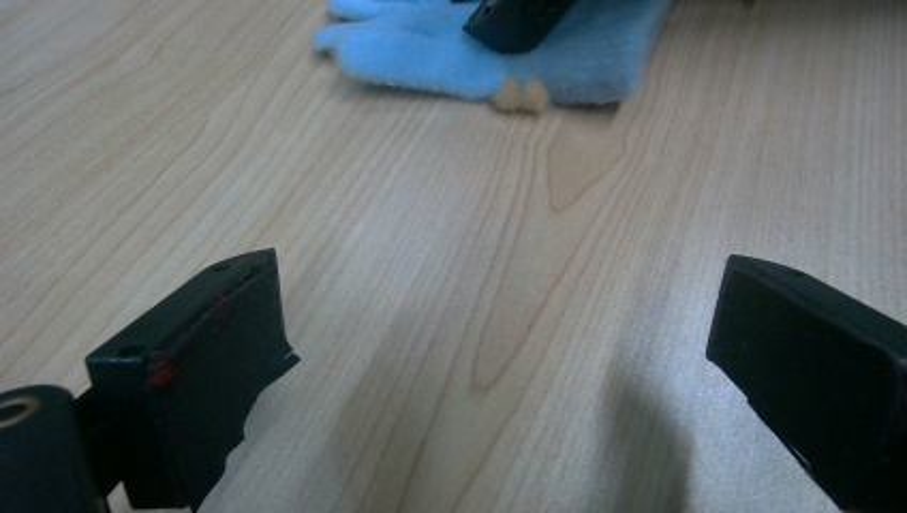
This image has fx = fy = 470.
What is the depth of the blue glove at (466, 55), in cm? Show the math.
Physical size ≈ 11.0 cm
Endpoints: (334, 55), (647, 55)
Size in pixels = 647 - 334 = 313 px
Distance from the camera = focal length * physical size / size in pixels = 470 * 11.0 / 313 = 16.5 cm
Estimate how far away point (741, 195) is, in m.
0.138
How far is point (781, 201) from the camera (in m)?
0.136
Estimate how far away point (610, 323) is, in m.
0.120
